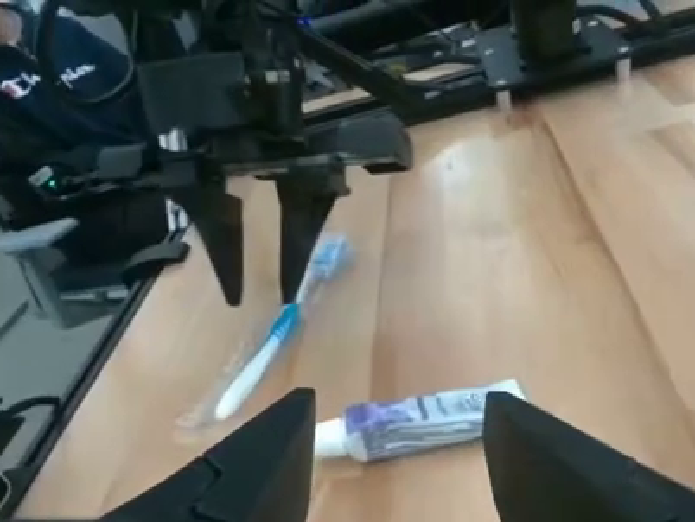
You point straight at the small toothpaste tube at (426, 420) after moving 0.019 m to the right and 0.075 m down.
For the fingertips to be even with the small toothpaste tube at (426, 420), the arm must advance 0.118 m.
